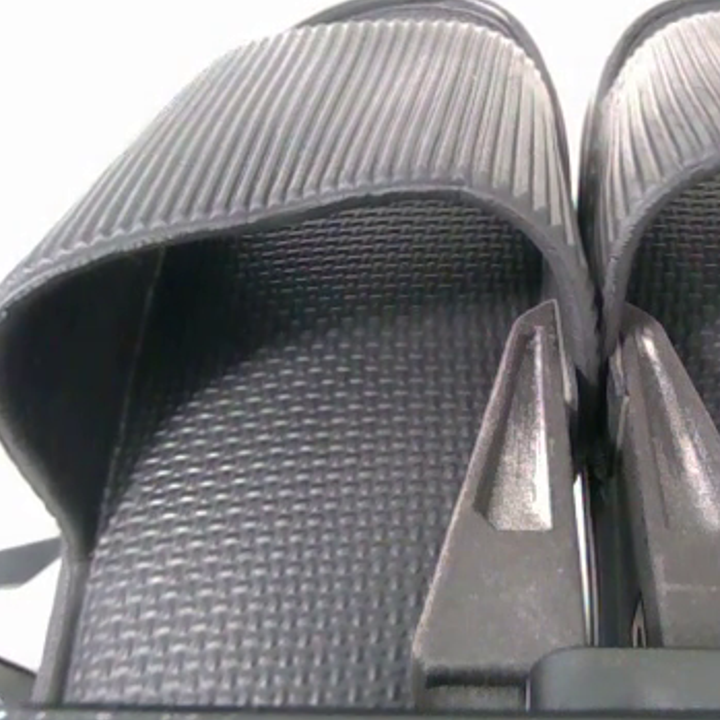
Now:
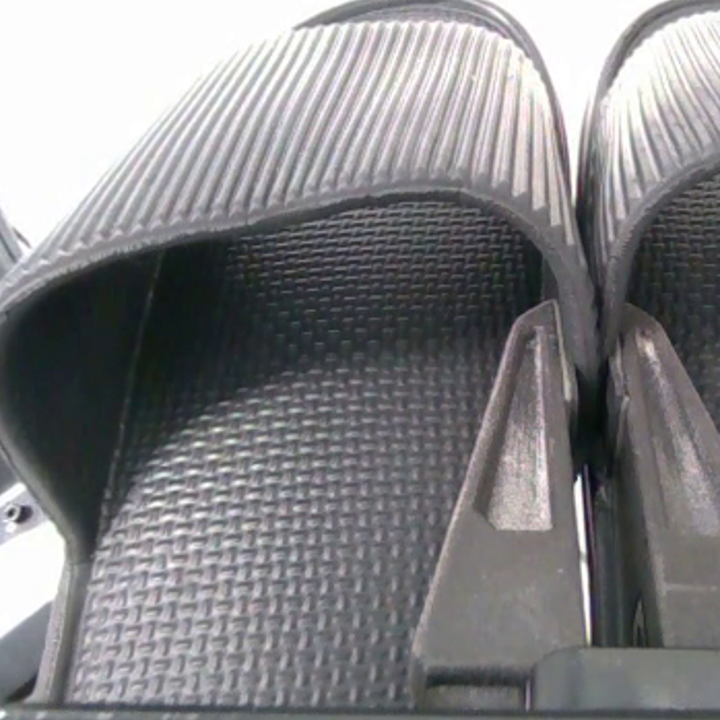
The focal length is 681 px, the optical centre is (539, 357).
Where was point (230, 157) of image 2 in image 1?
moved
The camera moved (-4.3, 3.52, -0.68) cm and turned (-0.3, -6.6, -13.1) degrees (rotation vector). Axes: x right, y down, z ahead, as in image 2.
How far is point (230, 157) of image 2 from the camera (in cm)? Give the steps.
Same point in image 1: it moved, so can't triangulate
Depth by eye ≈ 11.5 cm
